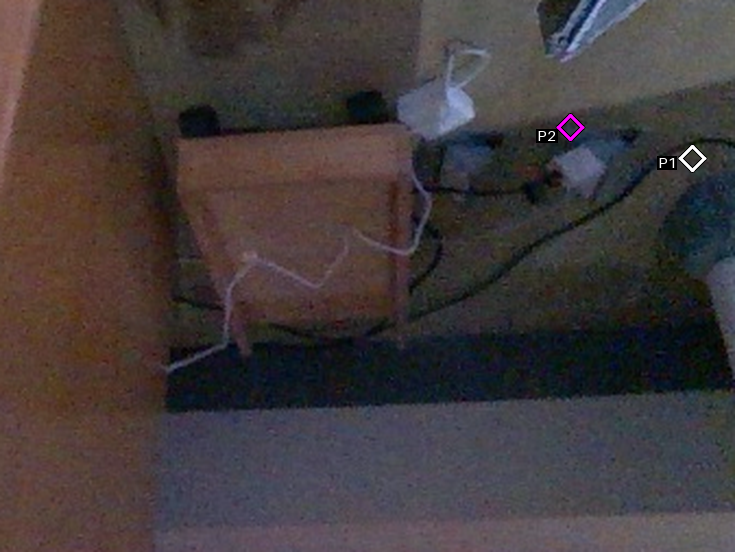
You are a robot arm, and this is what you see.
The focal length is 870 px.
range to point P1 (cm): 108.2
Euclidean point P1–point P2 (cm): 18.0
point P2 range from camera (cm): 100.2
